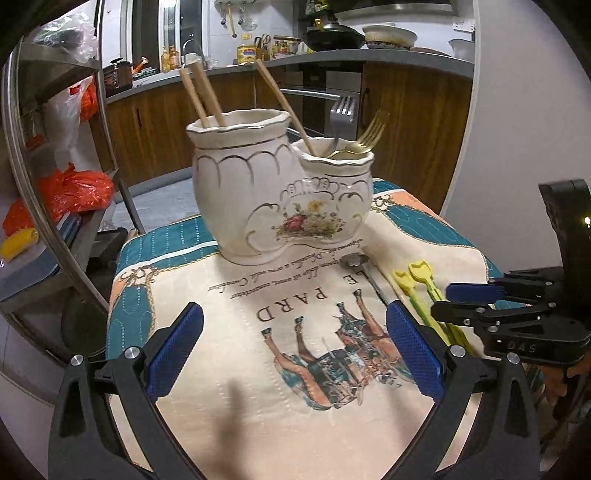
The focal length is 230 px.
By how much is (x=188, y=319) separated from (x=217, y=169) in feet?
0.34

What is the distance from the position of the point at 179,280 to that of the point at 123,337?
0.268 feet

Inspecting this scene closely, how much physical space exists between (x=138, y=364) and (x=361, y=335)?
152mm

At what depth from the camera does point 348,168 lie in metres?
0.18

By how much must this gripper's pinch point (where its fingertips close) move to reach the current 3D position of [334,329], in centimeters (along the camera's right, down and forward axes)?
(3.3, 3.3, 3.6)

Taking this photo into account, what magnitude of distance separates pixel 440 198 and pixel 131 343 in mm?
687

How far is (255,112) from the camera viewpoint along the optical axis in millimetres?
188

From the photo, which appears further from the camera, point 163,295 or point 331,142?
point 331,142

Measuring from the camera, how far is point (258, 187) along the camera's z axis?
0.16 m

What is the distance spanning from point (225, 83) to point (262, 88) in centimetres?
27.5

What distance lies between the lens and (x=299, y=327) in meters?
0.17

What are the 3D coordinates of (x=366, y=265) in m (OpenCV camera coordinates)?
(0.075, 0.023, 0.220)

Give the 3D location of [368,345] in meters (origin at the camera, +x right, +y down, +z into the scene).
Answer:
(0.058, 0.079, 0.154)

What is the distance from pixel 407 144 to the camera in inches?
21.84

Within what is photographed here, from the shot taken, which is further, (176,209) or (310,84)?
(176,209)

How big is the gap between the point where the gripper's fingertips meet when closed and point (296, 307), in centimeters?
5.6

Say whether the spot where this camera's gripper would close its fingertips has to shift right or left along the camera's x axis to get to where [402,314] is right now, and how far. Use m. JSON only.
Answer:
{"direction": "right", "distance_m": 0.053}

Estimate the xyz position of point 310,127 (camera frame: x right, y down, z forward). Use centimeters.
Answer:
(8.4, -53.4, 96.0)

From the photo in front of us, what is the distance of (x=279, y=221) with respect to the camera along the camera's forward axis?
0.620 ft

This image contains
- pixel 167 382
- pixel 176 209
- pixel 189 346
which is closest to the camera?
pixel 167 382

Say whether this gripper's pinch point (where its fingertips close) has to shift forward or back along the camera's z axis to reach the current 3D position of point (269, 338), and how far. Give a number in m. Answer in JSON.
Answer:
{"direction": "forward", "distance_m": 0.031}

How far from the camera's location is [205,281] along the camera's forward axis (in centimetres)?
20.0

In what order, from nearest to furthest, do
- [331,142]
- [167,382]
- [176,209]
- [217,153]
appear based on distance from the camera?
[167,382] → [217,153] → [331,142] → [176,209]

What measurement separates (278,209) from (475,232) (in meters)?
0.43

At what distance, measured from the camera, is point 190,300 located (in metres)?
0.18

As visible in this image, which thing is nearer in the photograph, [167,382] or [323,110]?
[167,382]

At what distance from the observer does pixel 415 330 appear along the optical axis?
82 millimetres
